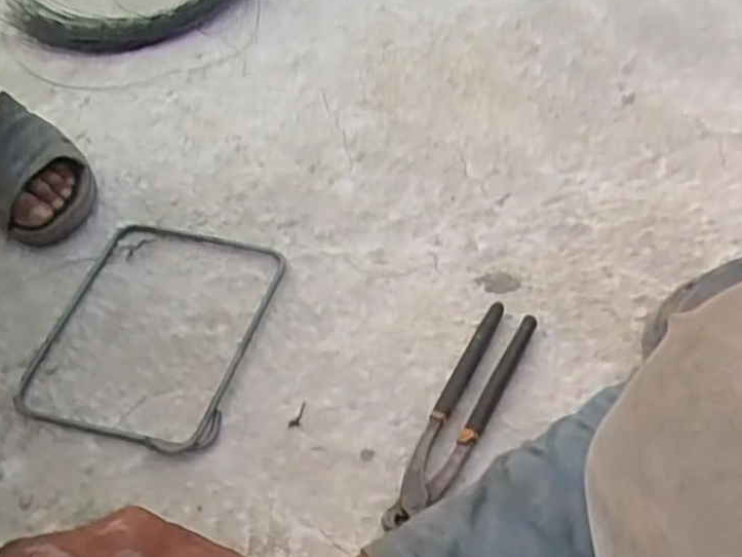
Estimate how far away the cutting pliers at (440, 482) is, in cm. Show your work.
Edges: (503, 308), (383, 530)
Physical span across the view ≈ 20.2 cm
Span in pixels = sqrt((503 - 383)^2 + (530 - 308)^2) = 252 px
Focal length ≈ 780 px
Depth = focal length * physical span / span in pixels = 780 * 20.2 / 252 = 62.5 cm
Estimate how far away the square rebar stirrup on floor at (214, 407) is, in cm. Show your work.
Edges: (195, 231), (111, 440)
Physical span across the view ≈ 19.6 cm
Span in pixels = sqrt((195 - 111)^2 + (440 - 231)^2) = 225 px
Depth = focal length * physical span / span in pixels = 780 * 19.6 / 225 = 67.9 cm
